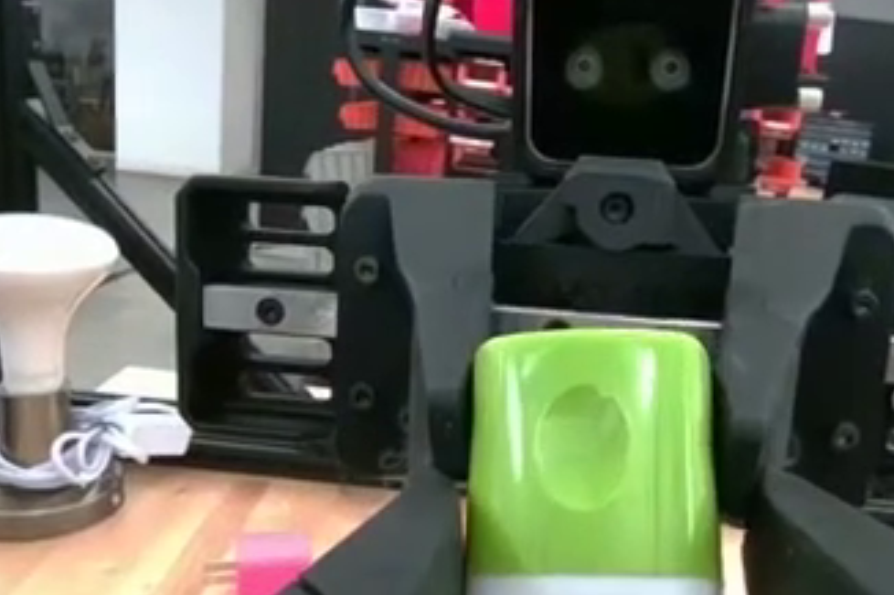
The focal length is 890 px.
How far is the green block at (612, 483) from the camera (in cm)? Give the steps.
Real size ≈ 2.7 cm
Opposite edges: (470, 483), (711, 483)
Size in the image = 711 - 470 = 241 px
Distance = focal length × real size / size in the image = 890 × 2.7 / 241 = 10.0 cm
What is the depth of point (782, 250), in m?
0.155
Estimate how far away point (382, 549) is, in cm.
8.1
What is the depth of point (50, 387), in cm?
52.2
